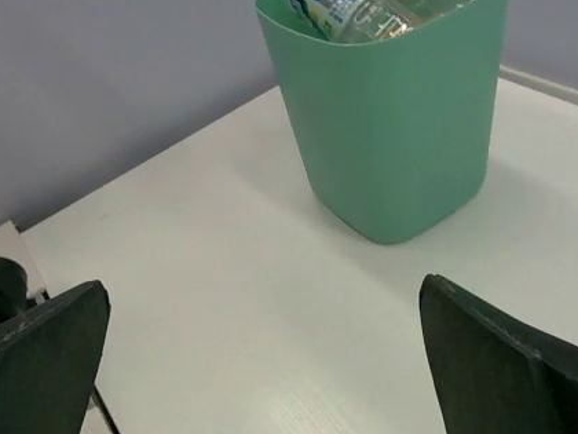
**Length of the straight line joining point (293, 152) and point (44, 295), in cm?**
About 37.5 cm, straight-line.

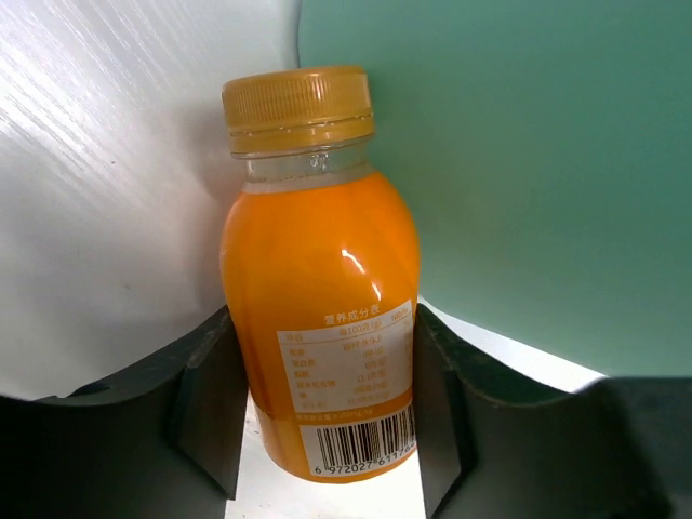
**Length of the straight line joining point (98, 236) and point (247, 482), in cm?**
About 11.1 cm, straight-line.

